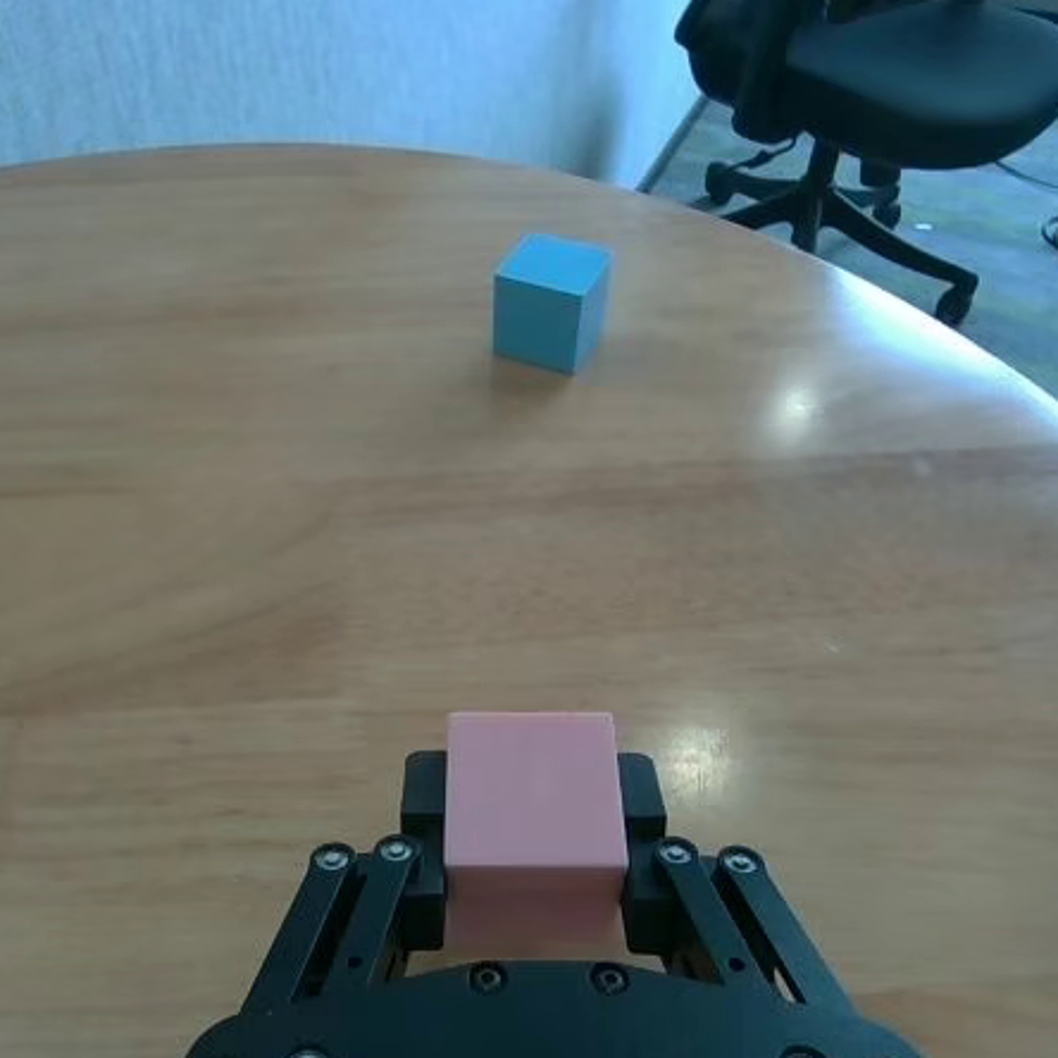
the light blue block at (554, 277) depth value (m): 0.293
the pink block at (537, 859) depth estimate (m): 0.146
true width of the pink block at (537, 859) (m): 0.028
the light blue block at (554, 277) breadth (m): 0.037
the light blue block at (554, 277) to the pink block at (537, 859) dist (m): 0.200
